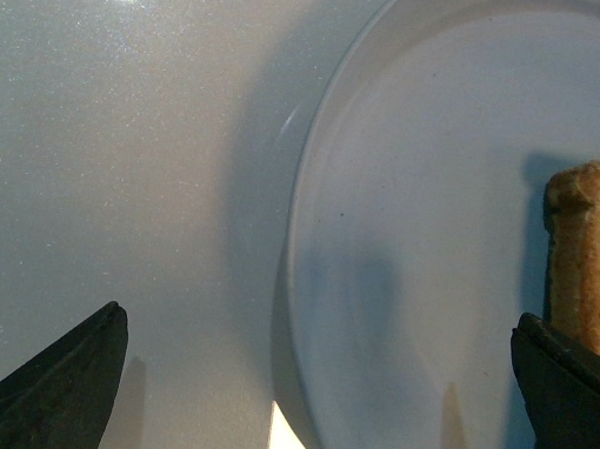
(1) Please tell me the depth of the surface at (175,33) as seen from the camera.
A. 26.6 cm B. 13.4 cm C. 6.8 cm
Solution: B
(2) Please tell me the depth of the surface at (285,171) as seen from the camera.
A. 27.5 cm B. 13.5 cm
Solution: B
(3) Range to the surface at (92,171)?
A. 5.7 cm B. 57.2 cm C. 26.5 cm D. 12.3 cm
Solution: D
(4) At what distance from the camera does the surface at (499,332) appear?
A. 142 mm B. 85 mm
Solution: A
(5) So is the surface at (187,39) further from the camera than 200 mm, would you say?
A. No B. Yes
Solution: A
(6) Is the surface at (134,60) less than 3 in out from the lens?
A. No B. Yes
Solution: A
